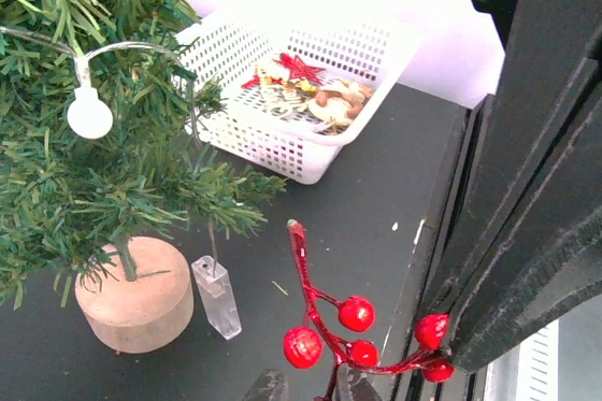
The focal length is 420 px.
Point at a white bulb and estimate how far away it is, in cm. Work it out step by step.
Location: (90, 118)
Edge pixels: (70, 126), (103, 103)
Size in the image = √((103 − 70)² + (126 − 103)²) = 40 px
Real size ≈ 1.5 cm
Depth = focal length × real size / size in the image = 420 × 1.5 / 40 = 15.8 cm
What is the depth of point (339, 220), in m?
0.512
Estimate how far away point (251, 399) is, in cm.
7.6
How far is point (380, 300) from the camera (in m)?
0.448
